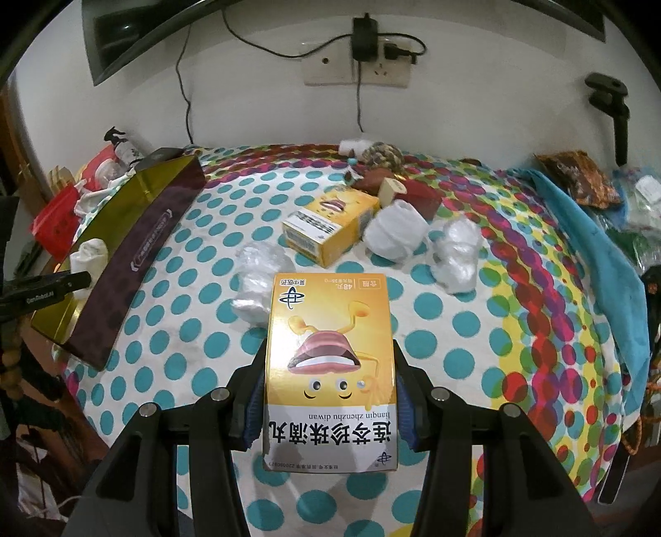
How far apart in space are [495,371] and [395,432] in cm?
12.0

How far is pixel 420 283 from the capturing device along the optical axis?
205mm

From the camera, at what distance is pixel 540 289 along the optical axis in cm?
18.6

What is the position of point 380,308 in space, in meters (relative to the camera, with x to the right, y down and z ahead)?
(0.021, 0.012, 0.103)

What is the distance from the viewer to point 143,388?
0.158 m

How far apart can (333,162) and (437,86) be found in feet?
0.686

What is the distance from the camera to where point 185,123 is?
0.431 meters

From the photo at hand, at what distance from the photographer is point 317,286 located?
10.8 centimetres

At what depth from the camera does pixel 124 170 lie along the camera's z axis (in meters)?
0.457

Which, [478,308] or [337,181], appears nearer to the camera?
[478,308]

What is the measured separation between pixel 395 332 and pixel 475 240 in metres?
0.110

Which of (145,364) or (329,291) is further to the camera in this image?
(145,364)

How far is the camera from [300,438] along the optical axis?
0.257 feet

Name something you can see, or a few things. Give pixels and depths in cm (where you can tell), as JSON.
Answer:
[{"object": "tray", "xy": [136, 231], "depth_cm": 21.8}, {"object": "white sock roll", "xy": [395, 234], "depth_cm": 19.1}, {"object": "yellow medicine box", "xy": [331, 364], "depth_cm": 9.2}, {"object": "blue cloth", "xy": [595, 248]}]

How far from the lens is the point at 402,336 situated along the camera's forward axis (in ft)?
0.579

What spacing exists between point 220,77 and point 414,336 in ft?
1.731

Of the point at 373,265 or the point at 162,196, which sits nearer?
the point at 373,265

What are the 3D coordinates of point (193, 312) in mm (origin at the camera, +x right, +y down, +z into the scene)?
(-122, 29, 204)
